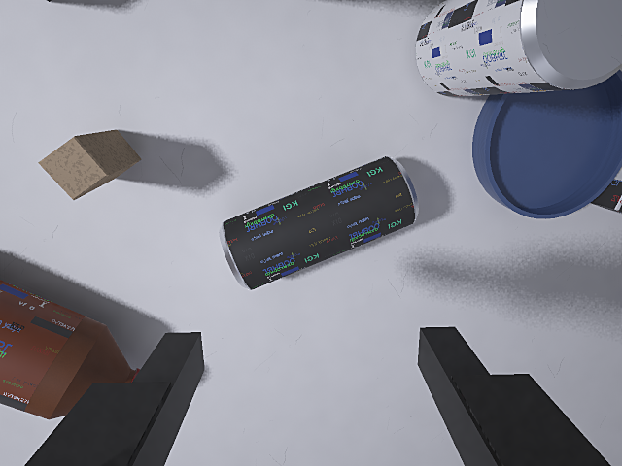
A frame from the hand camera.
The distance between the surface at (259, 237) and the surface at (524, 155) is 9 inches.
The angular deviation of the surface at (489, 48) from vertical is 0°.
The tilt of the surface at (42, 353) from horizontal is 41°.
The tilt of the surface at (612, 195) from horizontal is 90°.
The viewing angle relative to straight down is 20°.
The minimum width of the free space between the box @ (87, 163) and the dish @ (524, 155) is 10 inches.
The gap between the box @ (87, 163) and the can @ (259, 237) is 3 inches.
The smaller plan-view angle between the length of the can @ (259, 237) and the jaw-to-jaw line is 19°.
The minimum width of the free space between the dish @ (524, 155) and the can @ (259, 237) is 3 inches.
